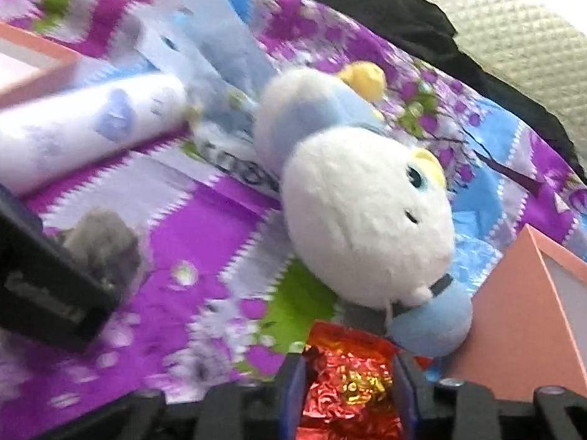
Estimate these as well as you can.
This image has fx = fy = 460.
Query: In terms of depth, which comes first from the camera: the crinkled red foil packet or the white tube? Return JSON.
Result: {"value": "crinkled red foil packet"}
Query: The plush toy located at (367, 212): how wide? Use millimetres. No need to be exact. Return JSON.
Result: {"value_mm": 116}
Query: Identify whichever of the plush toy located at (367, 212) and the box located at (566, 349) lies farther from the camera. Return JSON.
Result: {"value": "plush toy"}
